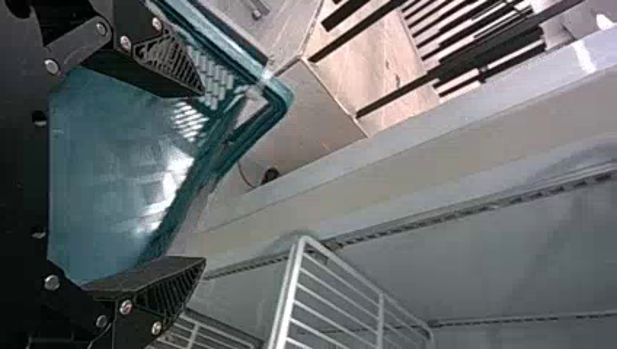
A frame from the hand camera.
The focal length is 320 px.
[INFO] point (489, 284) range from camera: 384 mm
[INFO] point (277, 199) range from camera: 349 mm
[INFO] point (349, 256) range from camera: 386 mm
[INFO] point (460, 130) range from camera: 233 mm
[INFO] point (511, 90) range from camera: 221 mm
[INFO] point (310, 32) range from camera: 1144 mm
